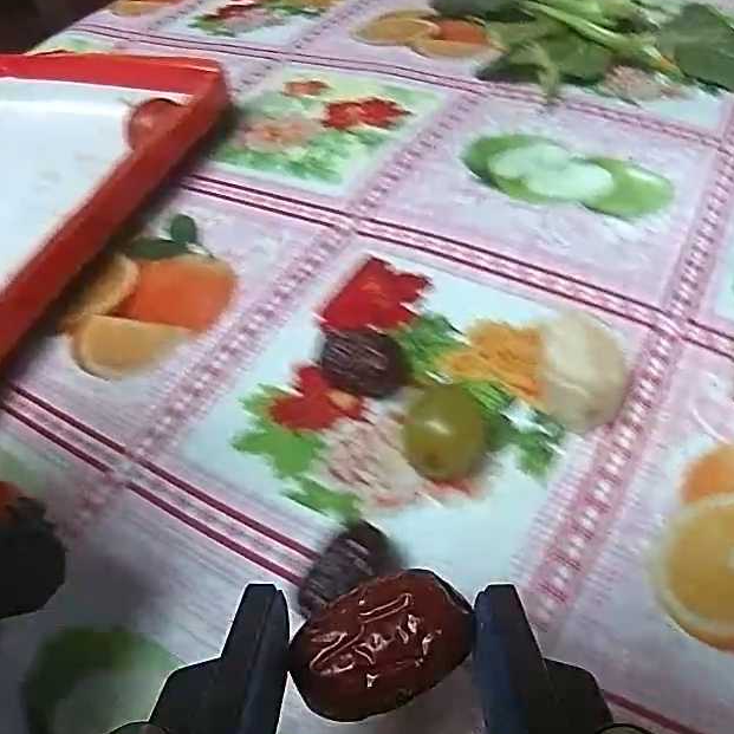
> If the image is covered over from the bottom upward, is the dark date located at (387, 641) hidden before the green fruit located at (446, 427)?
yes
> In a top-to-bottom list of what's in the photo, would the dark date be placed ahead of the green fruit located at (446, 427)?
no
